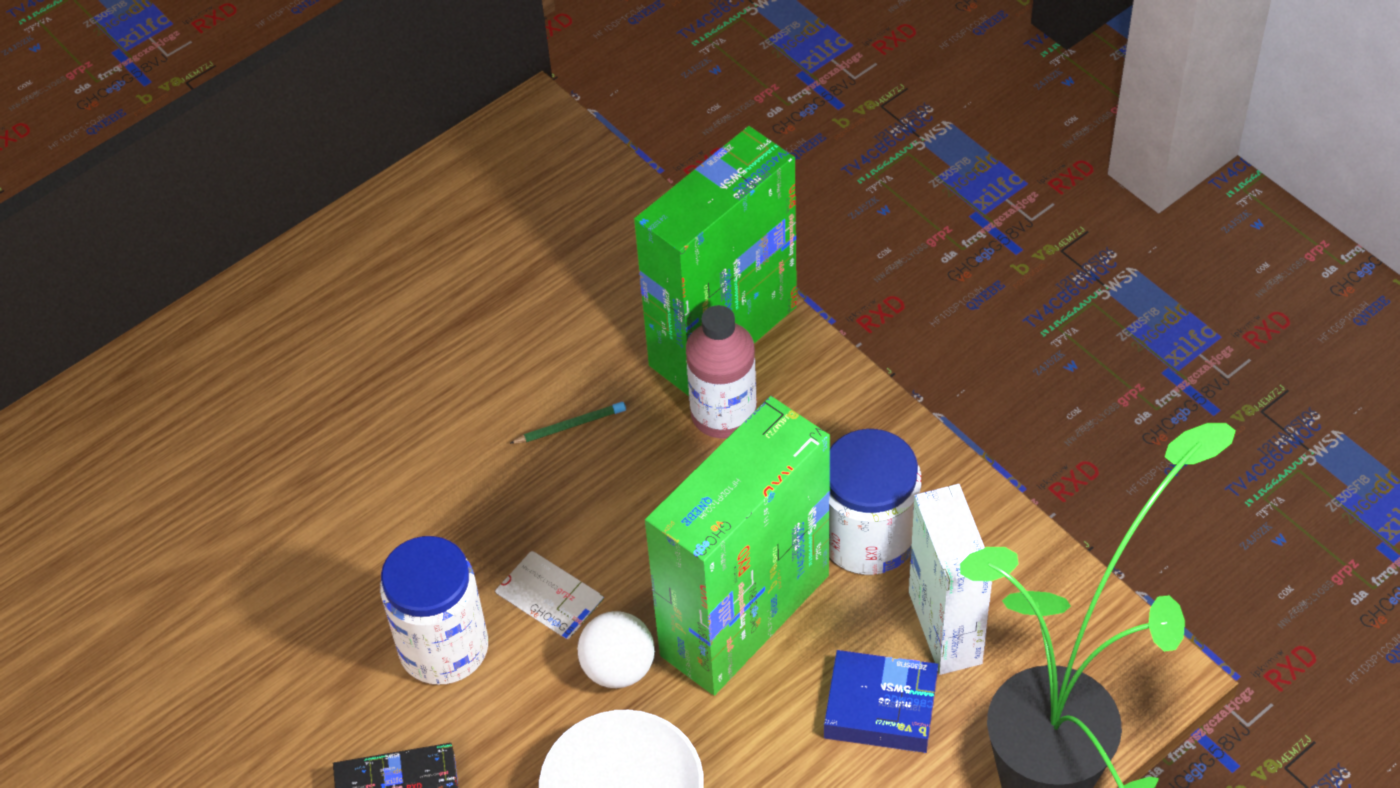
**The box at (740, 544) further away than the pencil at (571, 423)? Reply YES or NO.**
NO

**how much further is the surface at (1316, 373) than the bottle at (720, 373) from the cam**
about 1.11 meters

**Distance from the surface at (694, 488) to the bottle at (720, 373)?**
about 0.24 meters

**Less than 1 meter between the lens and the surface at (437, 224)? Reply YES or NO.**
NO

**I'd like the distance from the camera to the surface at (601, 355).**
about 2.29 meters

